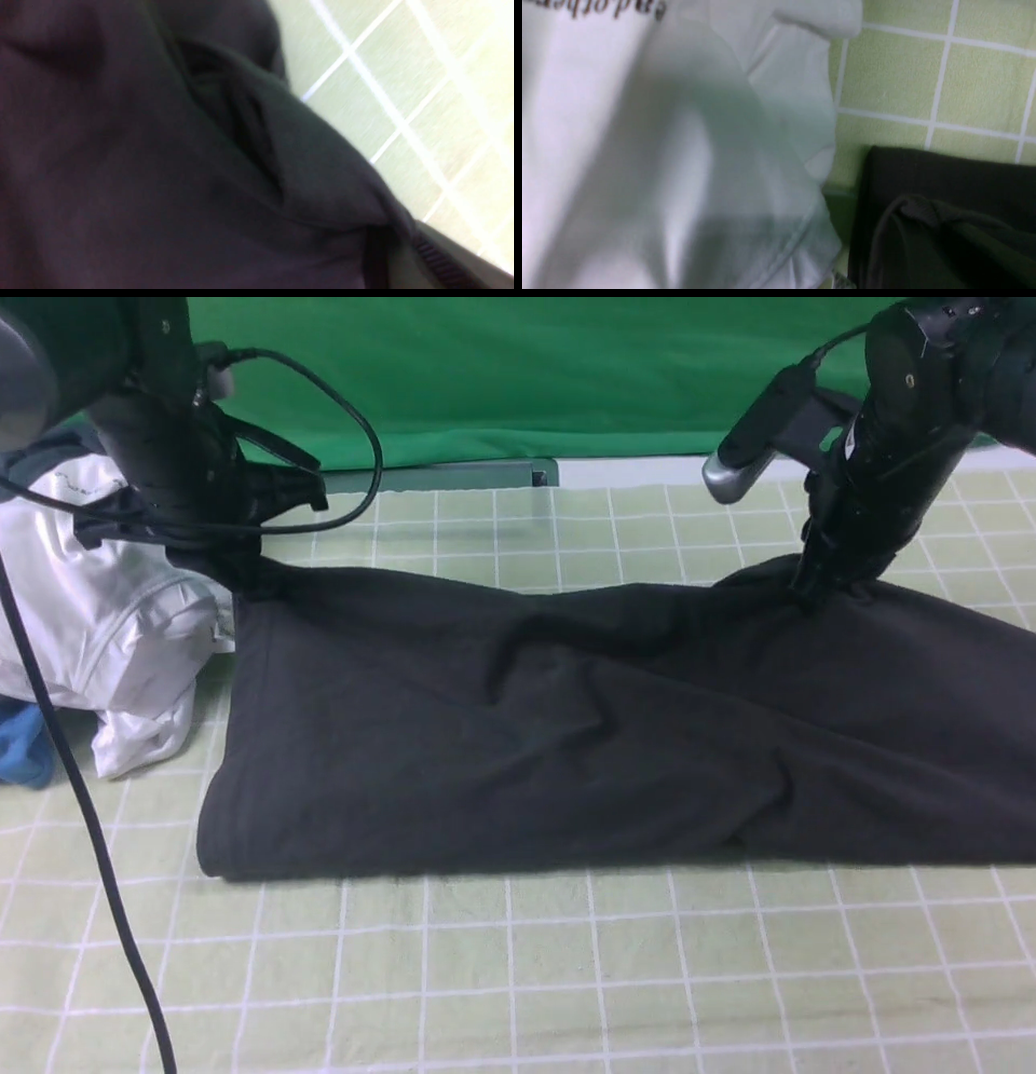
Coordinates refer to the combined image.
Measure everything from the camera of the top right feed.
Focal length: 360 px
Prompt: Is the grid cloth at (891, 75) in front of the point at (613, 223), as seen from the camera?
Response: Nope

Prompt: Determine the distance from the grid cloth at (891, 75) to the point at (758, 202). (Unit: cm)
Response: The distance separating the grid cloth at (891, 75) and the point at (758, 202) is roughly 10 cm.

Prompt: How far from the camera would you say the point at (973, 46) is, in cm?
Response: The depth of the point at (973, 46) is 17 cm.

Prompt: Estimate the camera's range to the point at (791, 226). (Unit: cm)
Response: From the viewpoint of this photo, the point at (791, 226) is 11 cm away.

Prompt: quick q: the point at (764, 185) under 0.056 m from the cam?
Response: Nope

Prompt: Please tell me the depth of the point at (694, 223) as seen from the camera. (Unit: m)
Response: The point at (694, 223) sits 0.08 m from the camera.

